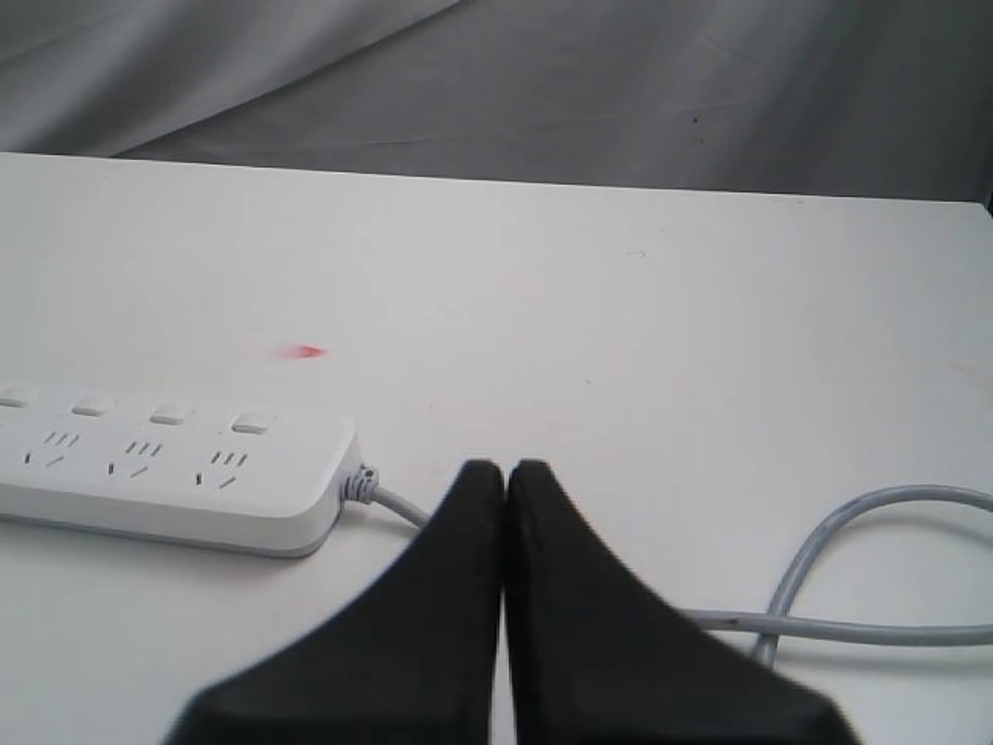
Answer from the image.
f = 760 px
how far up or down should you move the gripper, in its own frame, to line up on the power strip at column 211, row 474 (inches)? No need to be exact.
down: 4 in
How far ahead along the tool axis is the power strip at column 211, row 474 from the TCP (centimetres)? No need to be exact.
approximately 20 cm
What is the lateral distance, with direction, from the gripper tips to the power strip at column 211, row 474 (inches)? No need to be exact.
left: 5 in
